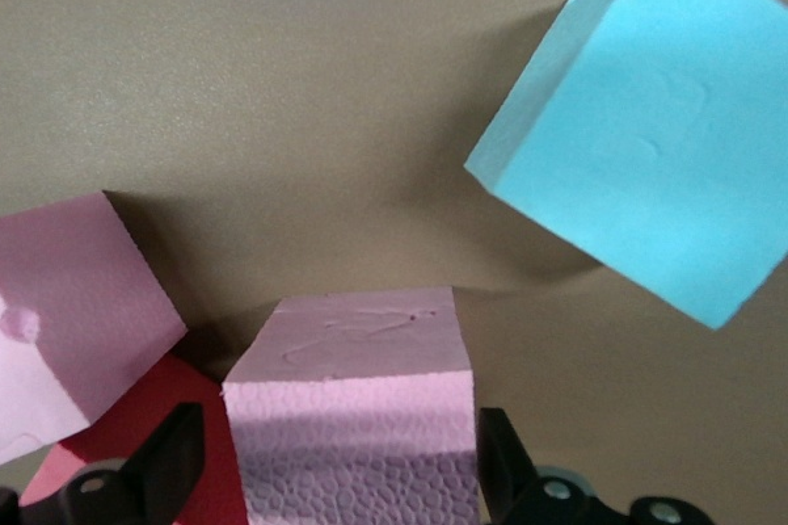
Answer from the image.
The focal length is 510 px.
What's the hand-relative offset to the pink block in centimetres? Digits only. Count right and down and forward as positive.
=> (0.7, -2.3, -4.1)
